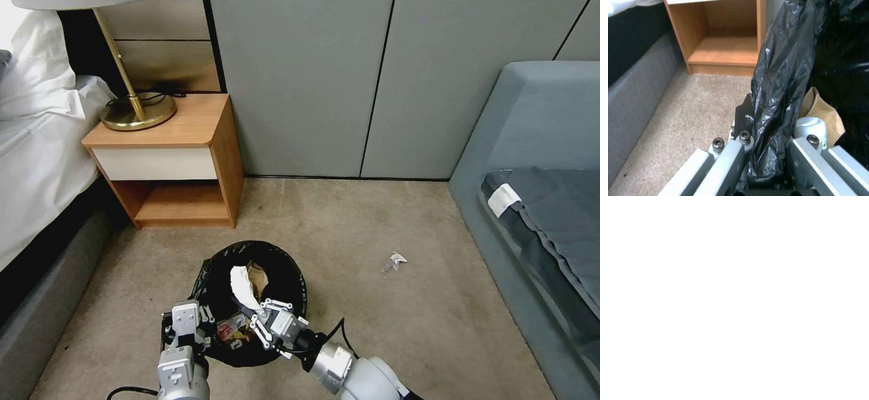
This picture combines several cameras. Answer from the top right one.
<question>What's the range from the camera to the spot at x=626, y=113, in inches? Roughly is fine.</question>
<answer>18in</answer>
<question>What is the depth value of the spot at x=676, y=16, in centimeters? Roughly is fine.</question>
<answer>58cm</answer>
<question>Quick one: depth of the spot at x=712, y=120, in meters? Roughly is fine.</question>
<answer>0.54m</answer>
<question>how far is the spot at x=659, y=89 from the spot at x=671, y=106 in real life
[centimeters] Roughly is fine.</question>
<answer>9cm</answer>
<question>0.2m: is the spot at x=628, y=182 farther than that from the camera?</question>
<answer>yes</answer>
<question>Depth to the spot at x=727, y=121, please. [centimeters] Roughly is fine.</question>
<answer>53cm</answer>
